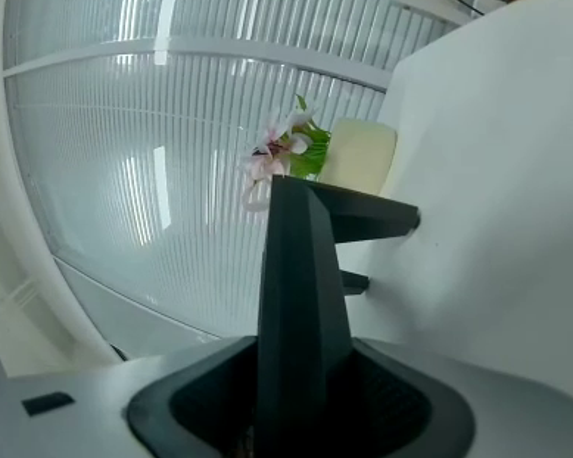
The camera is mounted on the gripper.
Is the separation between point column 476, row 202 and the camera under 20 cm?
Yes
I'm wondering how far point column 480, row 318 is from point column 164, row 339. Tell me briefly.
As the crow flies, point column 164, row 339 to point column 480, row 318 is 150.0 cm.
For this image, is the camera closer to point column 164, row 339 or not, when compared with point column 380, row 327?
No
How much distance separates the camera from point column 223, row 103? Tell me briefly.
From the lens, point column 223, row 103 is about 45.1 cm away.
